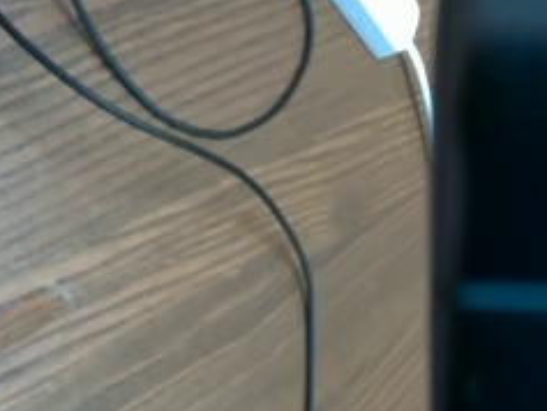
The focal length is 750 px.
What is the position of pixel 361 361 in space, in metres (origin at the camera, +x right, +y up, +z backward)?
(0.064, -0.114, -0.547)

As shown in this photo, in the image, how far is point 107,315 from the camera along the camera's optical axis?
43.0 cm

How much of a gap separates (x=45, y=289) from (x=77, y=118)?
9.4cm

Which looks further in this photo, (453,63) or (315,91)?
(315,91)

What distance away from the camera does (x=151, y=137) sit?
0.468 meters

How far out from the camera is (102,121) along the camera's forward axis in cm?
45.1

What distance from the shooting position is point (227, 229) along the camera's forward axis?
0.491 metres

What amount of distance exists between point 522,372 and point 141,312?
1.343ft

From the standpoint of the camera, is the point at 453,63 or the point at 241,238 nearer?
the point at 453,63

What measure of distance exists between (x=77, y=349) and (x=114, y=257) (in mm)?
54

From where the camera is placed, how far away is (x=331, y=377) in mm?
526

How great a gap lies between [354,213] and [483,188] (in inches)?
20.91

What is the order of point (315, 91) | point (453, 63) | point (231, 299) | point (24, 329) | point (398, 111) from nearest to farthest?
point (453, 63), point (24, 329), point (231, 299), point (315, 91), point (398, 111)

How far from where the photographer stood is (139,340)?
438 millimetres

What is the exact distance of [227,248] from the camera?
19.24 inches

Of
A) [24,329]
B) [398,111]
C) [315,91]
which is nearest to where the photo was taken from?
[24,329]

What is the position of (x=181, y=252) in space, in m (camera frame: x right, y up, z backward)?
(-0.052, -0.029, -0.467)

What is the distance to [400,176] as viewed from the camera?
61.5 centimetres

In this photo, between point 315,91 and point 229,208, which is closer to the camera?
point 229,208

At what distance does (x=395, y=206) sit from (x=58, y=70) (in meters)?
0.274

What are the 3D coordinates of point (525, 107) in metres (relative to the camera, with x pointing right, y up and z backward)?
(0.014, 0.006, -0.041)

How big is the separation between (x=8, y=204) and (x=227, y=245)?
130mm

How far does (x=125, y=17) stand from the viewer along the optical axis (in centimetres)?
47.4
